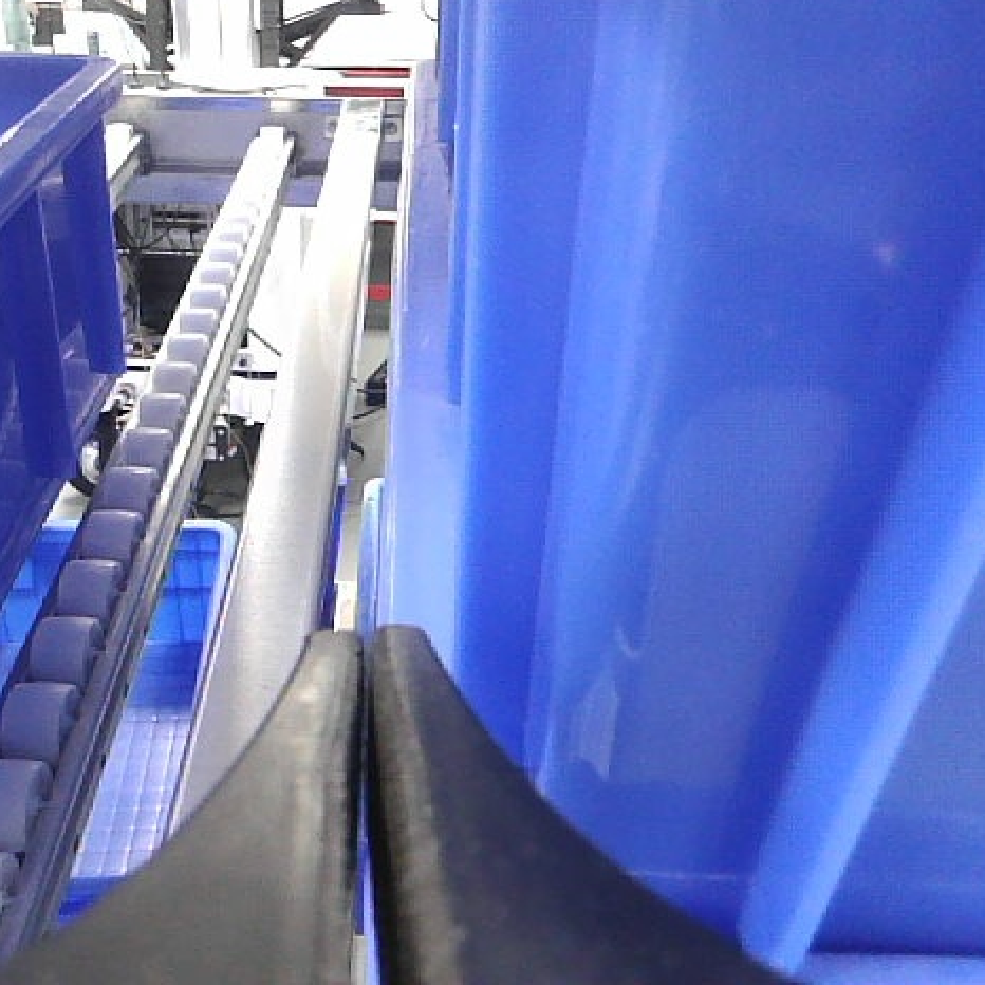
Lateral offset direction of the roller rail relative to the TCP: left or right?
left
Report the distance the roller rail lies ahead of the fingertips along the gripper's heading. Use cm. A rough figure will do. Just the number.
26
